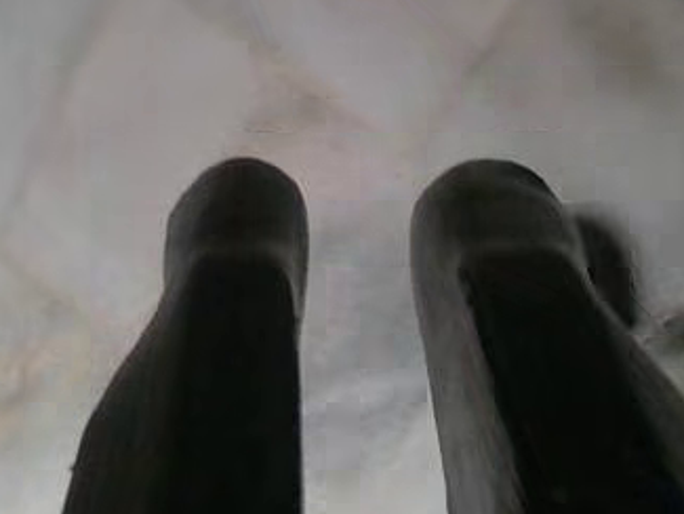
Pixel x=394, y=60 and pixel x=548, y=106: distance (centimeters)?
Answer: 11.1 centimeters.
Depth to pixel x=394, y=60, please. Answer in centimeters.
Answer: 60.2 centimeters.
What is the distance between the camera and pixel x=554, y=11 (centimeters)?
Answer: 58.2 centimeters.
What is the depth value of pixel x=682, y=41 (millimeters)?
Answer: 574 millimeters.
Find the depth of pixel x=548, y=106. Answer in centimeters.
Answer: 59.0 centimeters.
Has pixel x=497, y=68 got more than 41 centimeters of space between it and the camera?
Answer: Yes.
